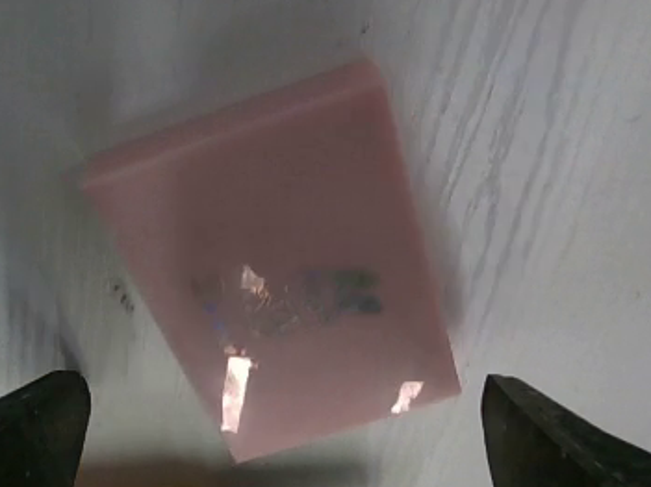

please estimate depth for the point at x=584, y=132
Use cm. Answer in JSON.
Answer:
{"value_cm": 13.8}
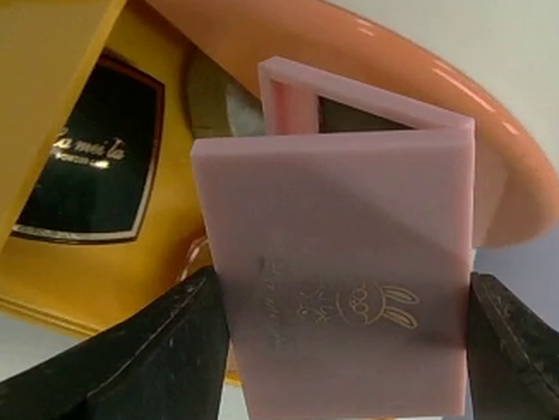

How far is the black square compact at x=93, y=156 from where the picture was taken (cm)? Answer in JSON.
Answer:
{"value_cm": 24.0}
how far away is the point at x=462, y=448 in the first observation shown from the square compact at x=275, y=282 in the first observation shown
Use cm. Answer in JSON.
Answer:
{"value_cm": 8.1}
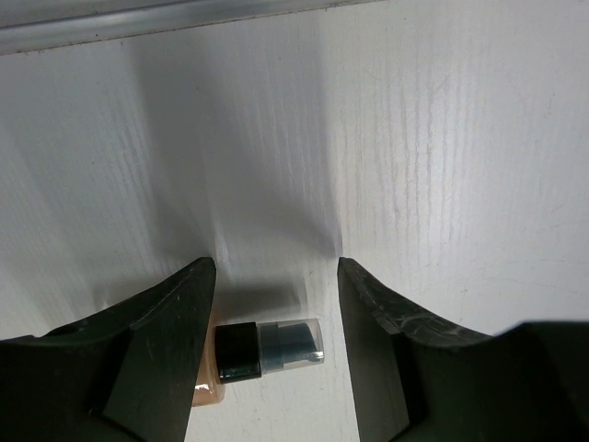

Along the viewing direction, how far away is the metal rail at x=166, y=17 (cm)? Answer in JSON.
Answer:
{"value_cm": 11.2}
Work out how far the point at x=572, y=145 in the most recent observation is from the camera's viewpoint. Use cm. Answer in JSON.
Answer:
{"value_cm": 14.4}
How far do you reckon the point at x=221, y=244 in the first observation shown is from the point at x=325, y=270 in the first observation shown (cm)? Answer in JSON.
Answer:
{"value_cm": 1.9}
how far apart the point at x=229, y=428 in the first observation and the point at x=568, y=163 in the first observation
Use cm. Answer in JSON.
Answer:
{"value_cm": 8.5}
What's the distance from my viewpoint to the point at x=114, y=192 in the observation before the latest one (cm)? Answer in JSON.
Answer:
{"value_cm": 24.9}
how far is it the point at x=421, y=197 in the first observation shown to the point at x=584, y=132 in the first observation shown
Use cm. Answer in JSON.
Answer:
{"value_cm": 3.2}
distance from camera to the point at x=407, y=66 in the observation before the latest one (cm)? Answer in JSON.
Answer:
{"value_cm": 17.0}
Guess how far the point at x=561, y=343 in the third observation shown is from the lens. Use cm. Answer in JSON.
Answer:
{"value_cm": 3.2}
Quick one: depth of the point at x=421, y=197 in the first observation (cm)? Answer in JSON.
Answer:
{"value_cm": 14.0}
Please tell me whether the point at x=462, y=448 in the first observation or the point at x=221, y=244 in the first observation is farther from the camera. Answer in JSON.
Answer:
{"value": "point at x=462, y=448 in the first observation"}
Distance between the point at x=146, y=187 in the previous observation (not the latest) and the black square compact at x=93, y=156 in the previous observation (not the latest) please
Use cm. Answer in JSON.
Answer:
{"value_cm": 2.6}
